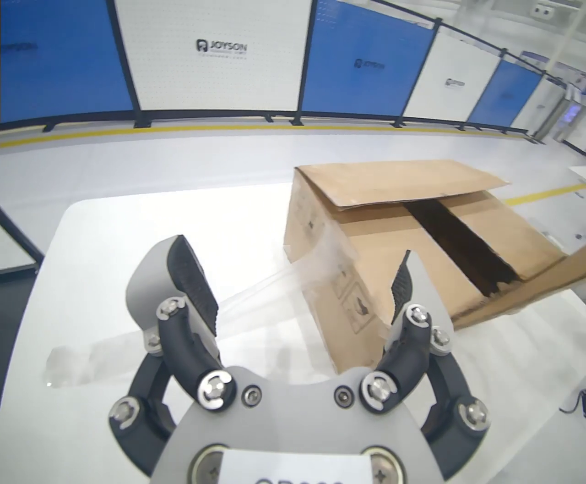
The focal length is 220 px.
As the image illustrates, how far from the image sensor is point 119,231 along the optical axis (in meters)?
0.371

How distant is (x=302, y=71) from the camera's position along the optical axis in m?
2.043

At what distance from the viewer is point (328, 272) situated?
242 mm

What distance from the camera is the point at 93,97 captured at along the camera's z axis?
161.5 centimetres

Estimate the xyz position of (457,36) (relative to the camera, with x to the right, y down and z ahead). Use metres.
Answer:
(1.773, -2.318, 2.206)

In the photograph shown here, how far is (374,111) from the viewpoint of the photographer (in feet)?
8.615

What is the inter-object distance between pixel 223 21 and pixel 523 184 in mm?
3468

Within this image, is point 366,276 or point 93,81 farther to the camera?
point 93,81

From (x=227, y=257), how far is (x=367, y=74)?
2764 millimetres

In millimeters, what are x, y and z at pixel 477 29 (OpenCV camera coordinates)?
(2115, -2532, 2254)

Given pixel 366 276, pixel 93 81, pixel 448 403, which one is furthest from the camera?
pixel 93 81

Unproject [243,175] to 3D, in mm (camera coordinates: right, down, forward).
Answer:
(-408, -492, 1601)

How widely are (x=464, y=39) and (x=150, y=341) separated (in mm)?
3773

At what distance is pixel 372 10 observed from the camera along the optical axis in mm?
1829

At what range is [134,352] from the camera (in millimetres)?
258

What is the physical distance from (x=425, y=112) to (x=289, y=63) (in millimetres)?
2035

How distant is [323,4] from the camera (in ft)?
5.558

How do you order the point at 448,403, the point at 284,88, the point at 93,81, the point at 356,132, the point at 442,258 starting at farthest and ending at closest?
1. the point at 356,132
2. the point at 284,88
3. the point at 93,81
4. the point at 442,258
5. the point at 448,403

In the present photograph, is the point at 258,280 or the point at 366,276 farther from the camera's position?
the point at 258,280

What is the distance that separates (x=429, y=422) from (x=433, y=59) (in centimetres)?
347.6

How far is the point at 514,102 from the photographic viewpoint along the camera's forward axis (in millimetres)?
3196

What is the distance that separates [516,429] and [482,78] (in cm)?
413.2

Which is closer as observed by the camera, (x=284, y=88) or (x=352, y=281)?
(x=352, y=281)
